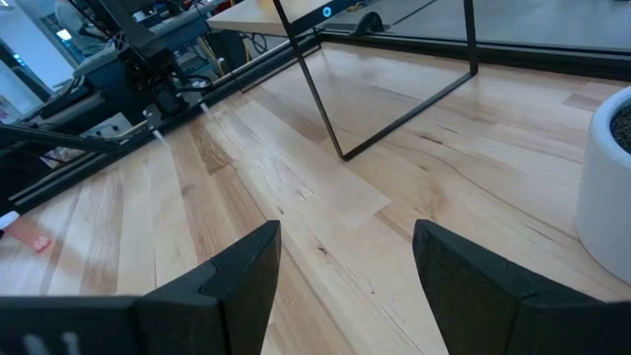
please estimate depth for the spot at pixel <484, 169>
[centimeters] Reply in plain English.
About 26.5 cm.
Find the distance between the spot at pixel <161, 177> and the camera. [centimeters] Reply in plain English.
The depth is 50.5 cm.
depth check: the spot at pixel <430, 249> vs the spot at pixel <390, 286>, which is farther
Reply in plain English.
The spot at pixel <390, 286> is the more distant one.
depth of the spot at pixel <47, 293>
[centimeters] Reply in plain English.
Approximately 37.1 cm.
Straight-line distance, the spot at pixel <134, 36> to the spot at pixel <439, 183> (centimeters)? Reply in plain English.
They're about 58.7 cm apart.
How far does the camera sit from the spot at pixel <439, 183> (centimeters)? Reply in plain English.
27.1 cm from the camera.
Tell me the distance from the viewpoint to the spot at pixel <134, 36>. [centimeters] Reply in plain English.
Around 57.0 cm.
